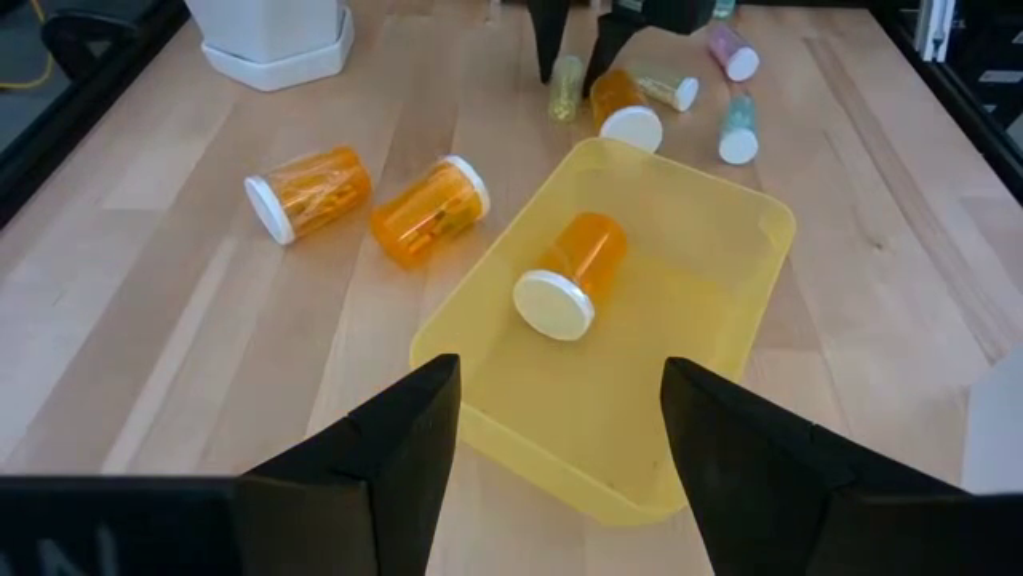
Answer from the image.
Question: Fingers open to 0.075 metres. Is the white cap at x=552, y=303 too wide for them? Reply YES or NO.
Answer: NO.

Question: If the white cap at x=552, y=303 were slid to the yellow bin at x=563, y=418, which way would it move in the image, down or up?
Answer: Down.

